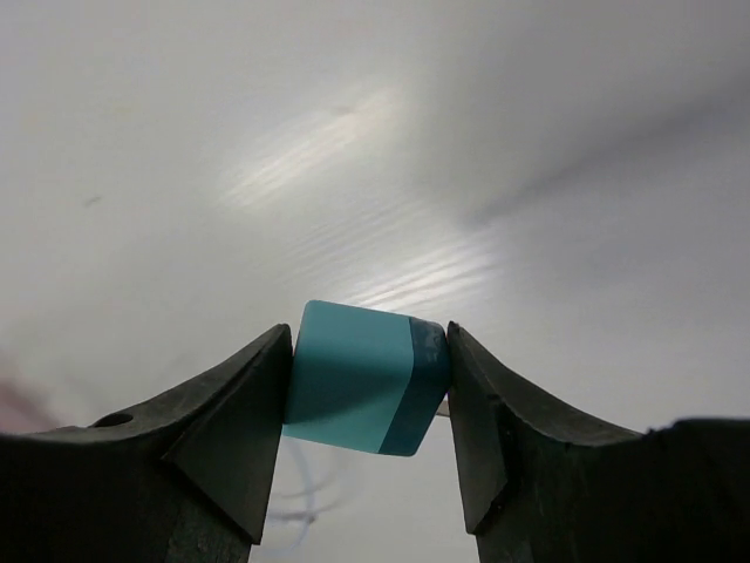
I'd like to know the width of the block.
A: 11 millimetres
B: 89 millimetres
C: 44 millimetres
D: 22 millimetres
C
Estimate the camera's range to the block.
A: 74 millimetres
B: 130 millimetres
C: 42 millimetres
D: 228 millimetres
B
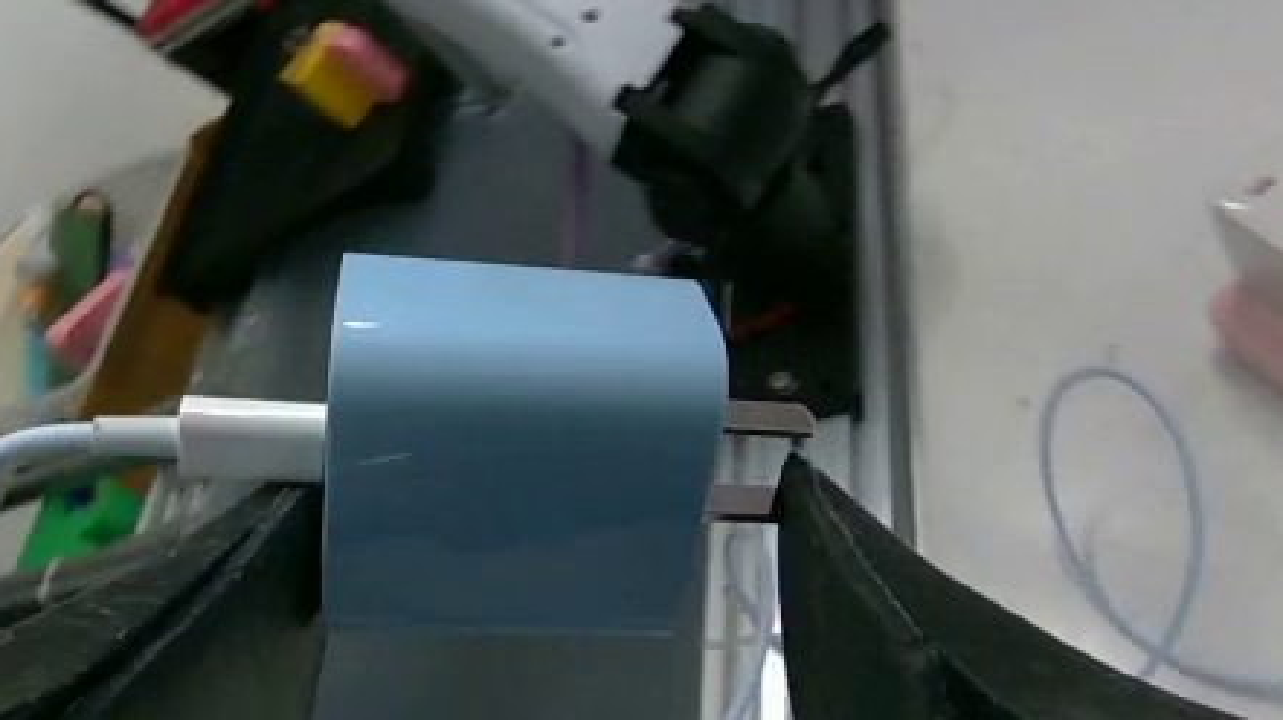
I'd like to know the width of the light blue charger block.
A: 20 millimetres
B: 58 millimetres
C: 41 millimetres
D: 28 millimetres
C
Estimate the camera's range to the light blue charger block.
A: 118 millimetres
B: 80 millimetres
A
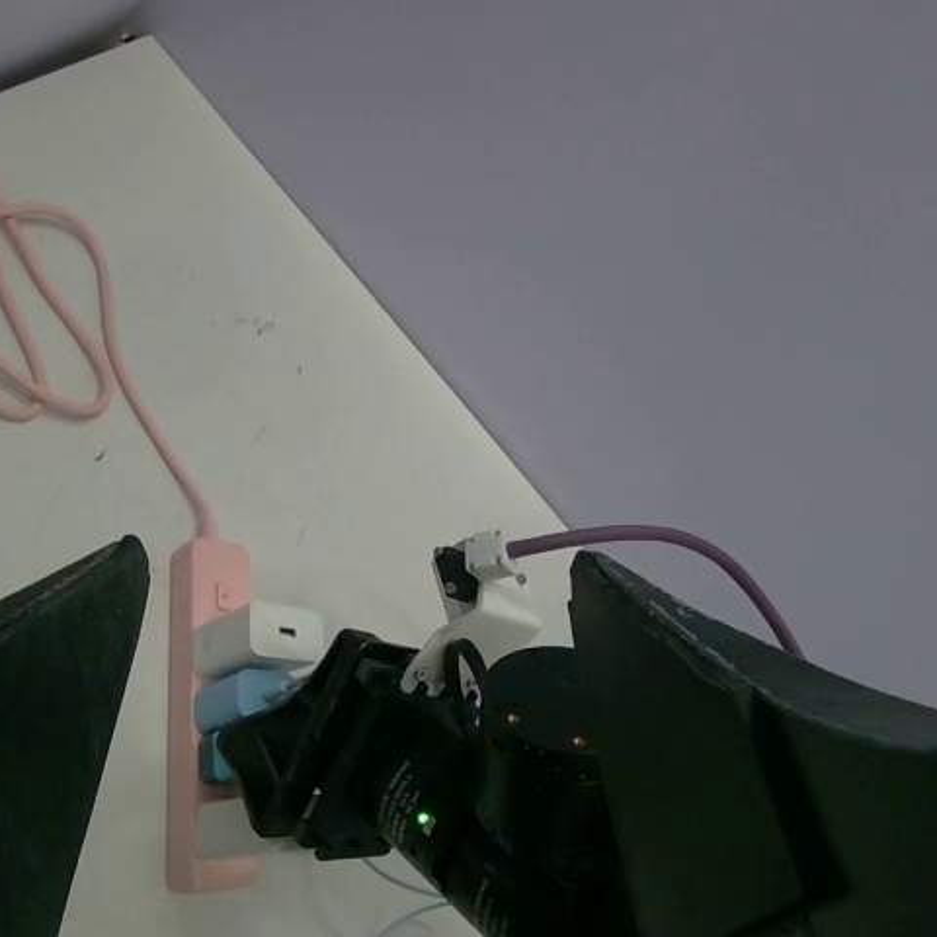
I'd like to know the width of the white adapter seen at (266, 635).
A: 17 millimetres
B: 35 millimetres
B
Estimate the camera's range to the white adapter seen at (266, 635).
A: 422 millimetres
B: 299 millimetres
A
